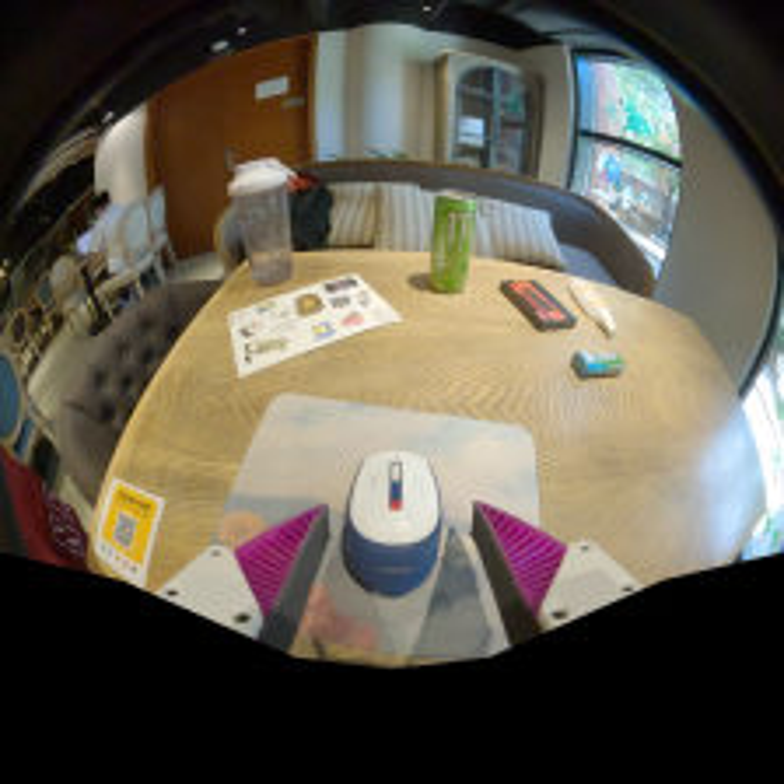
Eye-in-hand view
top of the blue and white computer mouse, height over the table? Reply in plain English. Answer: It reaches 5.2 cm.
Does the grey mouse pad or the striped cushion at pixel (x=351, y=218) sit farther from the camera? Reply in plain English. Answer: The striped cushion is farther.
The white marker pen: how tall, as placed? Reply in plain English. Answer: I'd say 1.8 cm.
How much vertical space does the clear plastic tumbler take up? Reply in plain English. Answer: Its top is 20.2 cm up.
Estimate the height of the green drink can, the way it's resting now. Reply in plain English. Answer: Its top is 14.6 cm up.
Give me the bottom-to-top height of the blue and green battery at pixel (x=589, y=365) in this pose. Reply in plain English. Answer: Its top is 2.1 cm up.
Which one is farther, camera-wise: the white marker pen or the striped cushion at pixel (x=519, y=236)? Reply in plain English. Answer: the striped cushion
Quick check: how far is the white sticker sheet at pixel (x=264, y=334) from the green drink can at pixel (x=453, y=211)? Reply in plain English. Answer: Looks like 29.9 cm.
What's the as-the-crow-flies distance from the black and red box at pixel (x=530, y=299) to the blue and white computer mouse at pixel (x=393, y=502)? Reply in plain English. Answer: About 37.9 cm.
